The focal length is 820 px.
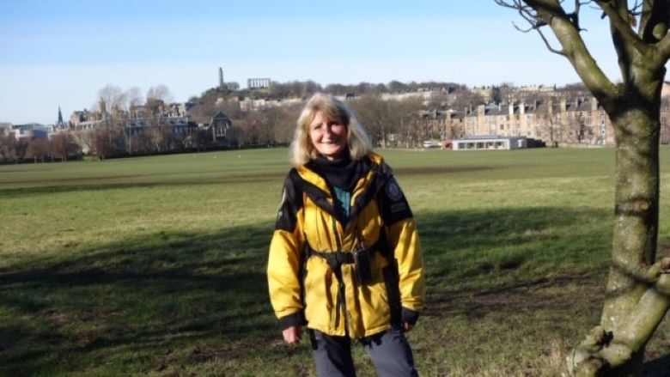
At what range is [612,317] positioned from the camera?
461 centimetres

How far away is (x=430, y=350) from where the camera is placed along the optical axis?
21.3 ft

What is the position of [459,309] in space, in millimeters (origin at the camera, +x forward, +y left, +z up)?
(8359, -1273, -1242)

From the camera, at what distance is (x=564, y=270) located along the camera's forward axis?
10.9 m

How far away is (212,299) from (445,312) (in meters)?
2.77

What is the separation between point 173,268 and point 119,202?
57.7ft

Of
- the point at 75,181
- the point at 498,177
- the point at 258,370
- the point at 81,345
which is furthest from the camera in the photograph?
the point at 75,181

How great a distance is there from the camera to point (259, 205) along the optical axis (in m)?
24.8

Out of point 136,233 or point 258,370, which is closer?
point 258,370

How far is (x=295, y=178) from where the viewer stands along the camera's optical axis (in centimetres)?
416

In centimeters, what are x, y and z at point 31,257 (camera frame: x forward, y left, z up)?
(1399, 521, -118)

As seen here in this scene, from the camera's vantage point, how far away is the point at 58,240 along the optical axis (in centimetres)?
1644

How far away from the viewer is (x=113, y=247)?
48.1ft

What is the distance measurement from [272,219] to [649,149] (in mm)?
14931

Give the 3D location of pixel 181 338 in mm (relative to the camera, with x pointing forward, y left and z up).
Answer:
(7516, 1414, -1386)

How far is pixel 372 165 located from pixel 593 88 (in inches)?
57.6

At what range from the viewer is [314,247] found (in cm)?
412

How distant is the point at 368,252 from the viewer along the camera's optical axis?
4055mm

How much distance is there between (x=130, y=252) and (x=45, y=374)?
24.7 feet

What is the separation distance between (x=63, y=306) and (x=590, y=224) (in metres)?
10.4

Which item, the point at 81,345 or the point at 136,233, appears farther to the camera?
the point at 136,233

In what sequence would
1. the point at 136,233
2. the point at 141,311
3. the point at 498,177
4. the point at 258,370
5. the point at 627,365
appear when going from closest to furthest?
the point at 627,365
the point at 258,370
the point at 141,311
the point at 136,233
the point at 498,177

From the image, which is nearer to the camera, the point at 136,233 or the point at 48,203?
the point at 136,233
